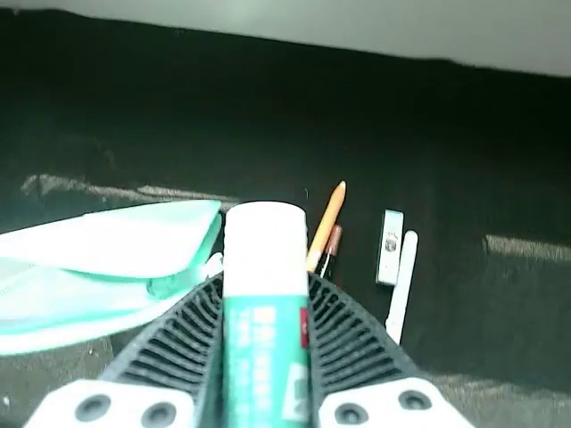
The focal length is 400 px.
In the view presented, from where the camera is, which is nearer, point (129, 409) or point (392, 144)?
point (129, 409)

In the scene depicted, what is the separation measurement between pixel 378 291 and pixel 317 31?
299mm

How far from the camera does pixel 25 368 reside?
33.4 cm

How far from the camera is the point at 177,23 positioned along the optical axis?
0.480 meters

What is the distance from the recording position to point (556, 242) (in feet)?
1.261

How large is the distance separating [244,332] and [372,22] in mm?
427

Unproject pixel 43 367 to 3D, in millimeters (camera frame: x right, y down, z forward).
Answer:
(-211, 128, 335)

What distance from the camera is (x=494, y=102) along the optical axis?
17.75 inches

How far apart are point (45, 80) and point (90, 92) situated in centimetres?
5.8

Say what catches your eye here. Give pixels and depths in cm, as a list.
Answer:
- orange pencil (327, 224): 38.5 cm
- brown pen (330, 245): 38.0 cm
- glue stick (263, 242): 10.9 cm
- white stick (401, 285): 36.5 cm

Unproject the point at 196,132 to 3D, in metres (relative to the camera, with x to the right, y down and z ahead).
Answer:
(-0.107, -0.088, 0.431)

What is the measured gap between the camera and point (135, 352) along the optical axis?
0.295ft

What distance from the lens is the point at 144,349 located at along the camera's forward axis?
3.59 inches

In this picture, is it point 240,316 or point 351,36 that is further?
point 351,36

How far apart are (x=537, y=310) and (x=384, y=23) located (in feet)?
1.073

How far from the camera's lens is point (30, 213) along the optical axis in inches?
15.35

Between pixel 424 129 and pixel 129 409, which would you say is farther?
pixel 424 129

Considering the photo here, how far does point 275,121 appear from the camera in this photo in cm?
43.9
